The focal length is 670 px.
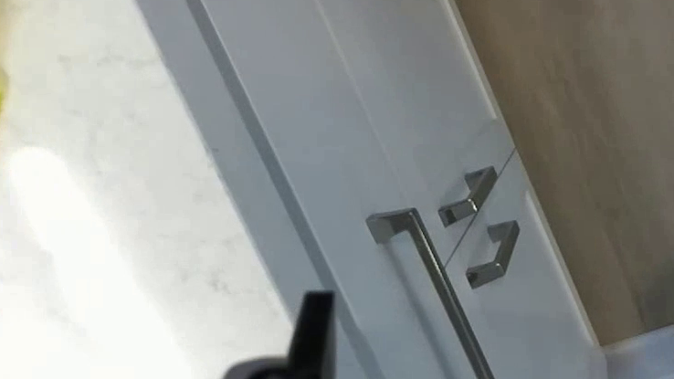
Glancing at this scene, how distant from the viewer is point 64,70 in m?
0.297

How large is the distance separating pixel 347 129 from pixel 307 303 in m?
0.331

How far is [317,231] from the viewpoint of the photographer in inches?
14.67

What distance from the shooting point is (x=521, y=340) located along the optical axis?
2.133 feet

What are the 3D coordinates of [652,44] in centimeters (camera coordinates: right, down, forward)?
(49.7, -22.8, 104.3)

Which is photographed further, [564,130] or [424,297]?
[564,130]

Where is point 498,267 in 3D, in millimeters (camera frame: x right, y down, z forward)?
(141, 68, 573)

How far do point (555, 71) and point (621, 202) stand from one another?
248mm

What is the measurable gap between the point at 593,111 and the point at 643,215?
19.5cm

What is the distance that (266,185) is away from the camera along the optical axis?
1.024 feet

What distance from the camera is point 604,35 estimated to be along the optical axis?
3.507 feet

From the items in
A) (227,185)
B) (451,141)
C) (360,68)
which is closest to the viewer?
(227,185)

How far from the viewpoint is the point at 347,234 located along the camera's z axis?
1.333 ft

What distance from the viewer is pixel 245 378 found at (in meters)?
0.117

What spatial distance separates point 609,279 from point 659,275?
0.272ft

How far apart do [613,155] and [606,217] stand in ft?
0.355

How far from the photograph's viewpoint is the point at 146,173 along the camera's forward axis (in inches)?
11.61

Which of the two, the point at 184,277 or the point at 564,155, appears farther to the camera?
the point at 564,155

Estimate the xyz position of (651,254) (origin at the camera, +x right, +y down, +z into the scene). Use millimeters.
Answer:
(539, 111, 1108)

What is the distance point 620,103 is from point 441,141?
0.541 meters

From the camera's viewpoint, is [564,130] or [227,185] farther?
[564,130]

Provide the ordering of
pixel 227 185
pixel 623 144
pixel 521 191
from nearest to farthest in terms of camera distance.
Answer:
pixel 227 185, pixel 521 191, pixel 623 144

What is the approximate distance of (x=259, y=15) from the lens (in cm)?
41.5
